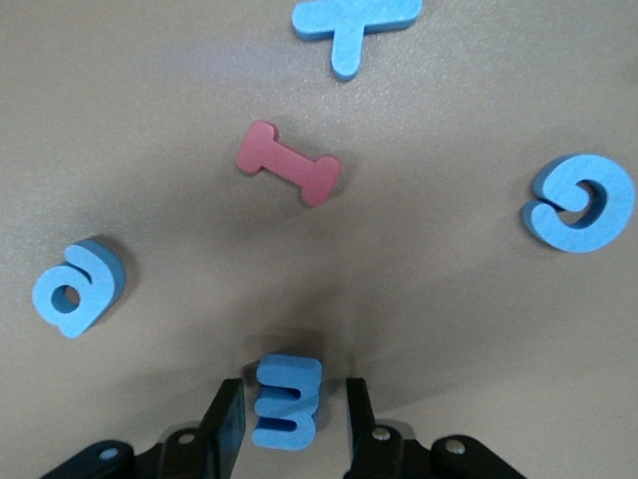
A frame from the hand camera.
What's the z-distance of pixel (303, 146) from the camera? About 13.7 centimeters
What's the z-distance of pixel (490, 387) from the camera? About 15.5 centimeters
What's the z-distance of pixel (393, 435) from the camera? About 11.4 centimeters
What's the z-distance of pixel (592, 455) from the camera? About 16.1 centimeters
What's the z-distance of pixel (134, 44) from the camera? About 13.1 centimeters
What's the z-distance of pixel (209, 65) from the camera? About 13.1 centimeters
